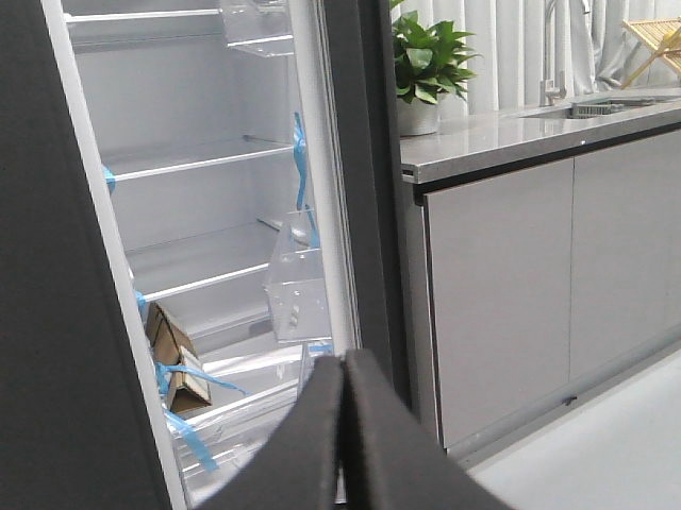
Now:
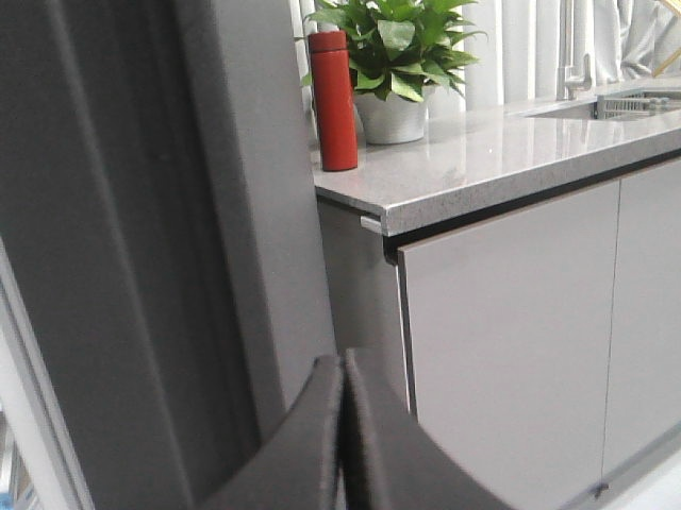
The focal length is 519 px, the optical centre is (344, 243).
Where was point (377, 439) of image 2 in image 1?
on the gripper
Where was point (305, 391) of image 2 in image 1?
on the gripper
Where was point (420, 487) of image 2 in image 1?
on the gripper
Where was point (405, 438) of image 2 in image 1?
on the gripper
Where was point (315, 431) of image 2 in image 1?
on the gripper
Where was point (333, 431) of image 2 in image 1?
on the gripper
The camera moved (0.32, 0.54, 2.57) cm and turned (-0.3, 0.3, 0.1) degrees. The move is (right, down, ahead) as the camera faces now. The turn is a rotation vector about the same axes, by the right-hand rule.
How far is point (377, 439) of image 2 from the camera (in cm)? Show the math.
Same point in image 1: it moves with the camera, so can't triangulate
Estimated depth ≈ 7.8 cm
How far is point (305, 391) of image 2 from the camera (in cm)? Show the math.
Same point in image 1: it moves with the camera, so can't triangulate
Estimated depth ≈ 9.4 cm
